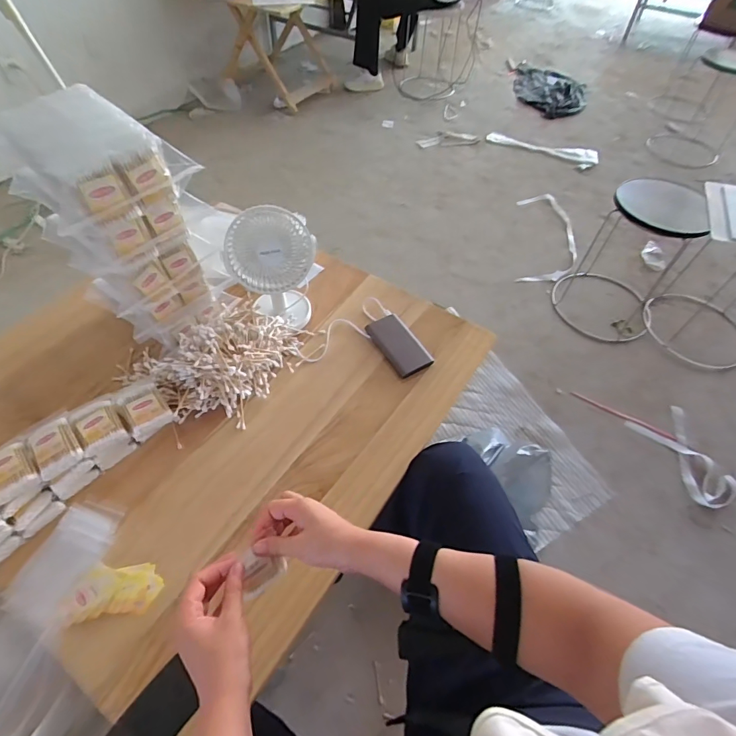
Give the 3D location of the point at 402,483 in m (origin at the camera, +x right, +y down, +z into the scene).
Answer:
(0.051, 0.172, 0.640)

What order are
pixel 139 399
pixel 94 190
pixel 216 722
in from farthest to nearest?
pixel 139 399
pixel 94 190
pixel 216 722

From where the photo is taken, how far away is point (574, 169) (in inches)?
83.89

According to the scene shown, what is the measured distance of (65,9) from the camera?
183.6 centimetres

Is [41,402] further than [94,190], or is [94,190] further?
[41,402]

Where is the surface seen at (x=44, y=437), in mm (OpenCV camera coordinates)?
(-454, 97, 602)

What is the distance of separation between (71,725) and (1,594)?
7.15 inches

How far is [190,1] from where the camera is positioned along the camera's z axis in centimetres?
202.3

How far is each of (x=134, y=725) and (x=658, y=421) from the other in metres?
1.384

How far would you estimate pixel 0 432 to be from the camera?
0.672m

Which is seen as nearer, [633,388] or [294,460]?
[294,460]

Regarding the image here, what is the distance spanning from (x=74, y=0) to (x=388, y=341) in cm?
224.4

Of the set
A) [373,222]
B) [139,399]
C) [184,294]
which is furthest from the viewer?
[373,222]

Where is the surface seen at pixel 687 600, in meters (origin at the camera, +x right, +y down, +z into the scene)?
(0.759, 0.553, 1.021)

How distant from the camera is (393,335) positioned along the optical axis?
0.803 metres

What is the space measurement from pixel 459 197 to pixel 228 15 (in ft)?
4.784

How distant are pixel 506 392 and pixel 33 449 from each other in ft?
3.778

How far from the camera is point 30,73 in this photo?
1.661 meters

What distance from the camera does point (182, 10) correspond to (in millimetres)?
2045

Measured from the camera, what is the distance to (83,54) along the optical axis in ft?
6.494

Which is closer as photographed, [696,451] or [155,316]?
[155,316]

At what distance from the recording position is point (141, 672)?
0.505m

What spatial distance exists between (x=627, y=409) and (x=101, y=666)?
1356 millimetres
